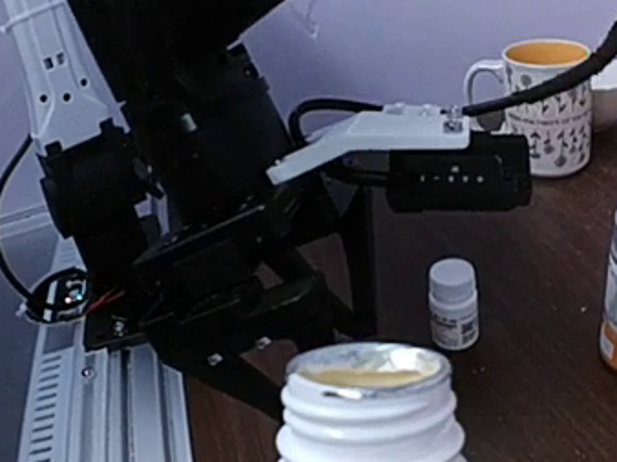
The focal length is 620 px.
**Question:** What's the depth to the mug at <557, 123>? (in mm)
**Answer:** 562

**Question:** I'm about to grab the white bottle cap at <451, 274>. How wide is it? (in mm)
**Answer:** 29

